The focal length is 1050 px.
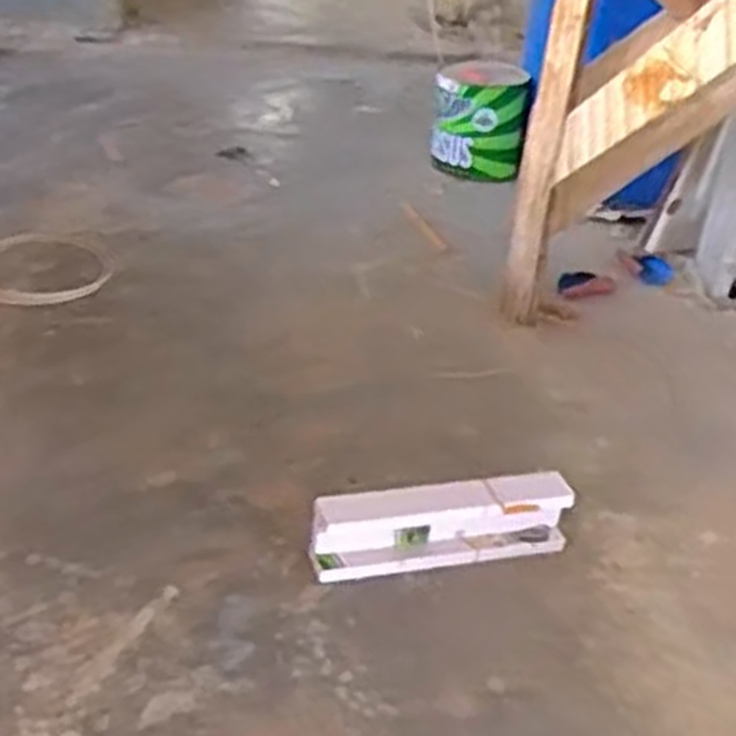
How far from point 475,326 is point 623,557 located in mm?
497

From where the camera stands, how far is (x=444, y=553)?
1112 millimetres

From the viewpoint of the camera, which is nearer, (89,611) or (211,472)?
(89,611)

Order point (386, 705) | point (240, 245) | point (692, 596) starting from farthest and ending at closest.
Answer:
point (240, 245) → point (692, 596) → point (386, 705)

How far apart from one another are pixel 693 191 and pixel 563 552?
0.800m

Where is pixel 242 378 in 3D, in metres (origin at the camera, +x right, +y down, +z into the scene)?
(-0.161, 0.013, 1.343)

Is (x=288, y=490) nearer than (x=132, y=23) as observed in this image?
Yes

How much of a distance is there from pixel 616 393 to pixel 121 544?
0.717m

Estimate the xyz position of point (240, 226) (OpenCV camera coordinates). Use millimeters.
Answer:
(-213, -236, 1725)

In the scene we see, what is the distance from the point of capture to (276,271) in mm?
1619

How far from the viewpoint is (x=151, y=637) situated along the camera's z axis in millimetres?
991

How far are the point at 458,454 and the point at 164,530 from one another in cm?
36.3

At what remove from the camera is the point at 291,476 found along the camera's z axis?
1208 mm

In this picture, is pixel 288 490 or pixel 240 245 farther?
pixel 240 245

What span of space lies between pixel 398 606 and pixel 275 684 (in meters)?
0.155

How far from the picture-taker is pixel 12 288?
149.2cm

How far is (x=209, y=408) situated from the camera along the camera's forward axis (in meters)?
1.292

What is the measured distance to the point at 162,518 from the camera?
3.679 ft

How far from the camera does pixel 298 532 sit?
1.132 m

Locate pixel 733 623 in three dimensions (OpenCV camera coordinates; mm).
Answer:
(363, 252, 1076)

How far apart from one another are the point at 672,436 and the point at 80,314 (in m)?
0.816

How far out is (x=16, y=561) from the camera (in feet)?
3.421

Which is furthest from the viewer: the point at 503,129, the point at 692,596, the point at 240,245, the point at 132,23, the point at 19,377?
the point at 132,23
